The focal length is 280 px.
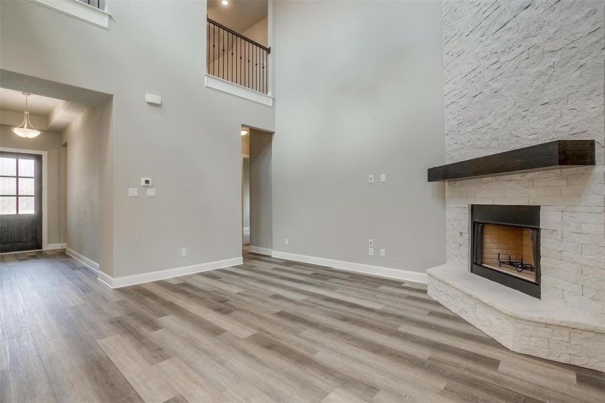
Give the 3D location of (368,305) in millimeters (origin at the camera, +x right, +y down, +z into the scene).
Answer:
(703, 1104, 2977)

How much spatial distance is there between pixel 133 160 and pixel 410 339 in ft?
12.8

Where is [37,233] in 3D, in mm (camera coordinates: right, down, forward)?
(-6082, 731, 6457)

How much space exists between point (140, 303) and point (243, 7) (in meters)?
6.32

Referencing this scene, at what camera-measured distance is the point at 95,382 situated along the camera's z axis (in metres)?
1.74

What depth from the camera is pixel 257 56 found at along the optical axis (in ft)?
20.2

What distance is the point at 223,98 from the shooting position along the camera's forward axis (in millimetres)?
4844

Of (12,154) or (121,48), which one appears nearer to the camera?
(121,48)

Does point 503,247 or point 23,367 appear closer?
point 23,367

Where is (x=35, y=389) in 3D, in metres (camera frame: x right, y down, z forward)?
(-1.58, 1.12, 1.67)

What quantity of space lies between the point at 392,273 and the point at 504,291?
1.63m

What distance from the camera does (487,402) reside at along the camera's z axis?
5.08ft

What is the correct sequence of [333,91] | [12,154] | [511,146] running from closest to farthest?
[511,146], [333,91], [12,154]

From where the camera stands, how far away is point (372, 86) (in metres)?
4.30

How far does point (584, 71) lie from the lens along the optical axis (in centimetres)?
206

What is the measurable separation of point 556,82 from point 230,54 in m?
7.97

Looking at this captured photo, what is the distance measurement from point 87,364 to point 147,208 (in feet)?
7.71

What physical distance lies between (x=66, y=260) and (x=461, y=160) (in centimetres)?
692

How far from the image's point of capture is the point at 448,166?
312cm

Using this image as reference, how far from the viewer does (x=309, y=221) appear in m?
5.07

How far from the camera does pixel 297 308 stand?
2.93 m

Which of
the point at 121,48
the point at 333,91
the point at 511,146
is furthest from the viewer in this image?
the point at 333,91

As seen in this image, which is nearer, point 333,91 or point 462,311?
point 462,311
